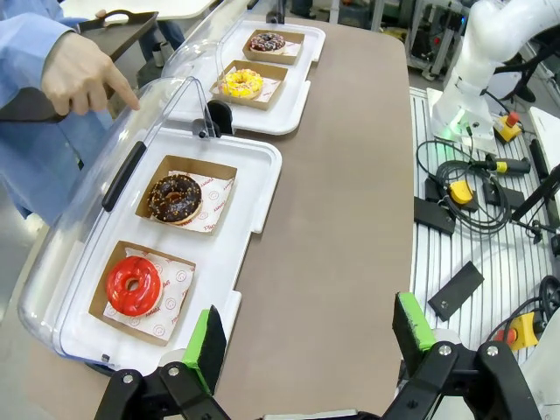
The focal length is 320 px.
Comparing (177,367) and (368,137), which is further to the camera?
(368,137)

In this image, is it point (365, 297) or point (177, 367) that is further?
point (365, 297)

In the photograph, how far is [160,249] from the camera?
0.488m

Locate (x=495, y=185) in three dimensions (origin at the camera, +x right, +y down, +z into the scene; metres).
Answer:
(0.588, -0.080, 0.723)

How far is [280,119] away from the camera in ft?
2.072

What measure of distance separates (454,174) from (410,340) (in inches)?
30.78

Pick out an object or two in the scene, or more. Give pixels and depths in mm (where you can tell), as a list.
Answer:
- chocolate donut [176, 198]: 511 mm
- clear lid [61, 254]

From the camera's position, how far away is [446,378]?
79mm

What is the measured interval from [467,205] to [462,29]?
188.6 centimetres

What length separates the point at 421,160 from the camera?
2.565ft

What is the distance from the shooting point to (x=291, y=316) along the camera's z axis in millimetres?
447

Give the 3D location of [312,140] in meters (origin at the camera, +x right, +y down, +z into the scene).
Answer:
(0.066, -0.147, 0.615)

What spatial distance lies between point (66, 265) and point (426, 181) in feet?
2.485

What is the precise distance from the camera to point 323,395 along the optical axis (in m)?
0.389

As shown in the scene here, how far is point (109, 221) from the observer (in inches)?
20.16

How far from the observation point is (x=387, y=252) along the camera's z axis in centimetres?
49.8

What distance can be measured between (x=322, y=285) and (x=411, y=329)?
36.4cm

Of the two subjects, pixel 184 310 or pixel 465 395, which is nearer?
pixel 465 395
